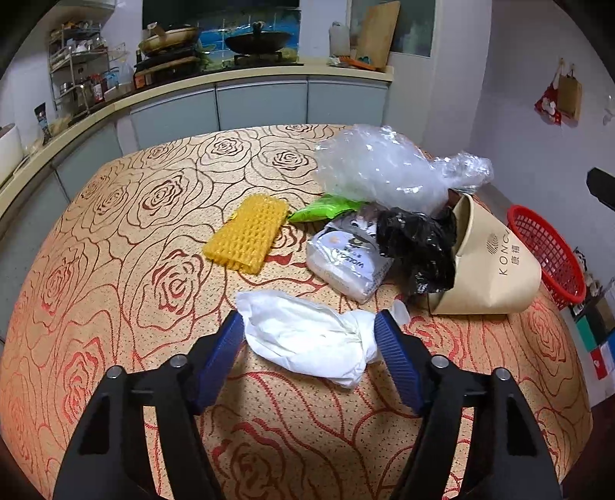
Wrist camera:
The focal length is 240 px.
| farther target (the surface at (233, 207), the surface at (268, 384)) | The surface at (233, 207) |
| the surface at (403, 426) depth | 0.101 m |
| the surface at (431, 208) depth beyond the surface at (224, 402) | 0.048 m |
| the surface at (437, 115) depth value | 0.706 m |
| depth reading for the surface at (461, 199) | 0.151 m |
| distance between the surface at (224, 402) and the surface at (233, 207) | 0.176 m |
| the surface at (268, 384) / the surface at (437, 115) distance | 1.007 m |
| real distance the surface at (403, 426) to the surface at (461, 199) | 0.162 m |
